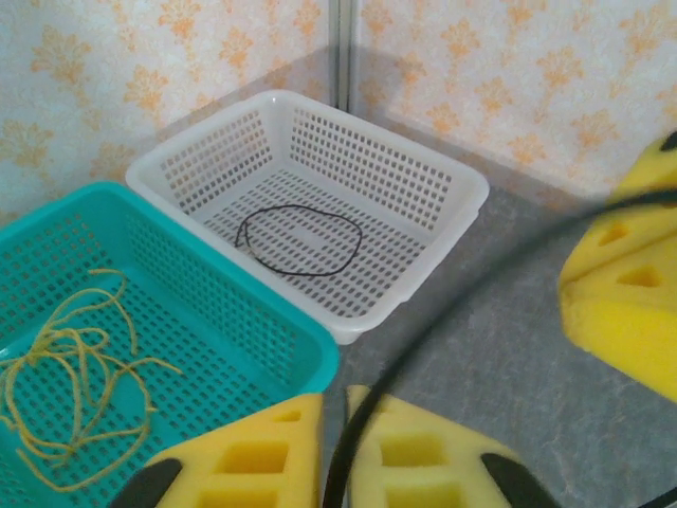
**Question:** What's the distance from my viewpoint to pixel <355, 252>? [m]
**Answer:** 0.519 meters

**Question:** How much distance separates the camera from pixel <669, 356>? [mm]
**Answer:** 68 millimeters

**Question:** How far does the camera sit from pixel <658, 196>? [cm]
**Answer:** 7.4 centimeters

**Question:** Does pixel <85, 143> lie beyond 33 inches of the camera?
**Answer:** no

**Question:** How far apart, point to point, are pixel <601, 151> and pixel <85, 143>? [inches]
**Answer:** 25.4 inches

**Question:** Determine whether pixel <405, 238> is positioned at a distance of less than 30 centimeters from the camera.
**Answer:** no

